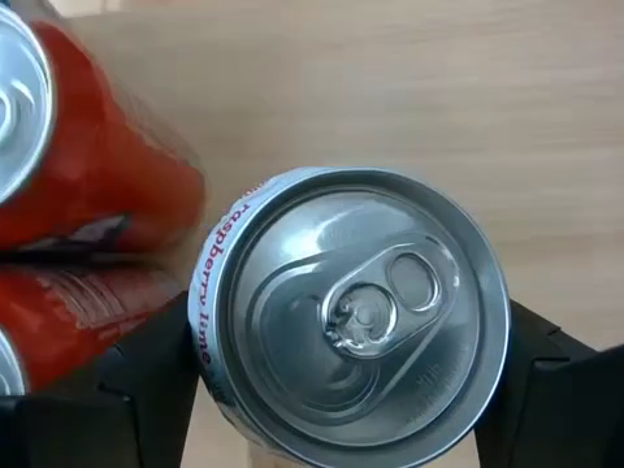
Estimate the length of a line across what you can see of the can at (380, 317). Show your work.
Real size ≈ 6.1 cm
Opposite edges: (189, 317), (508, 317)
Size in pixels = 508 - 189 = 319 px
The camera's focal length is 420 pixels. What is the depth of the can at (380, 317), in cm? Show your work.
Depth = focal length · real size / size in pixels = 420 · 6.1 / 319 = 8.0 cm
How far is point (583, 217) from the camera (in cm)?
19.7
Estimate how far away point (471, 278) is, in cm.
8.0
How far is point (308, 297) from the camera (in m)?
0.08
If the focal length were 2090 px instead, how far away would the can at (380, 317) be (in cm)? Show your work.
Depth = focal length · real size / size in pixels = 2090 · 6.1 / 319 = 40.0 cm
